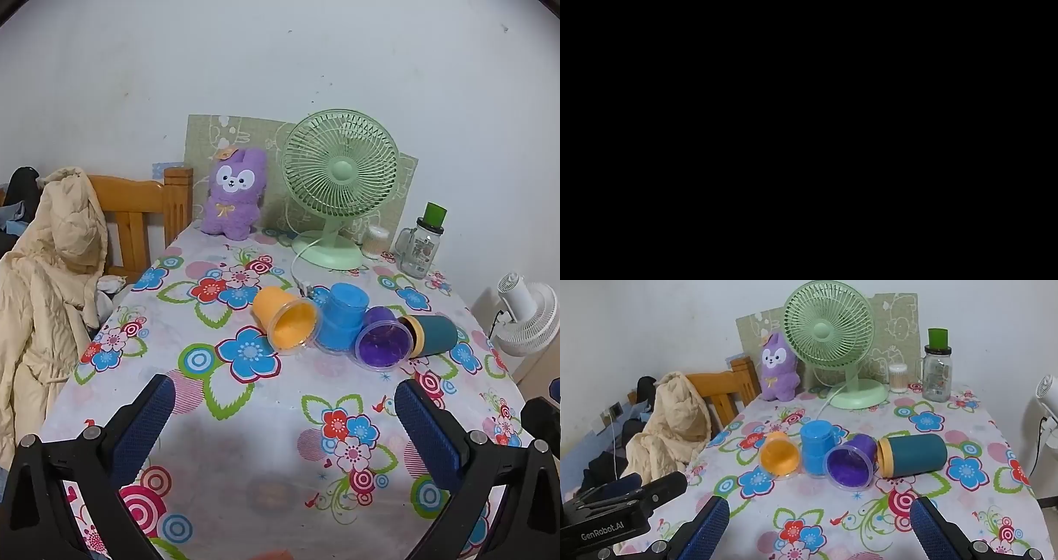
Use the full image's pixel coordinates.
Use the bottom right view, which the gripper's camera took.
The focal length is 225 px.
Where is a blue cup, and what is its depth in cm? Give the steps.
Pixel: (818, 450)
Opposite edges: (817, 420), (821, 476)
Span in pixels = sqrt((821 - 817)^2 + (476 - 420)^2) = 56 px
Actual span ≈ 9.4 cm
Depth = focal length * actual span / span in pixels = 225 * 9.4 / 56 = 37.8 cm
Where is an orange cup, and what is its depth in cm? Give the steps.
Pixel: (780, 456)
Opposite edges: (765, 439), (792, 472)
Span in pixels = sqrt((792 - 765)^2 + (472 - 439)^2) = 43 px
Actual span ≈ 7.7 cm
Depth = focal length * actual span / span in pixels = 225 * 7.7 / 43 = 40.3 cm
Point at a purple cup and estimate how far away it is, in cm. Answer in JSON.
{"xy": [852, 465], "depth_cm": 37.5}
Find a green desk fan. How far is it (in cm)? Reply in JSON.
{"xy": [832, 339], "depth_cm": 45.0}
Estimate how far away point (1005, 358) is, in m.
0.508
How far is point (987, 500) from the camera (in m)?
0.260
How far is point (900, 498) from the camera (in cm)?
31.0
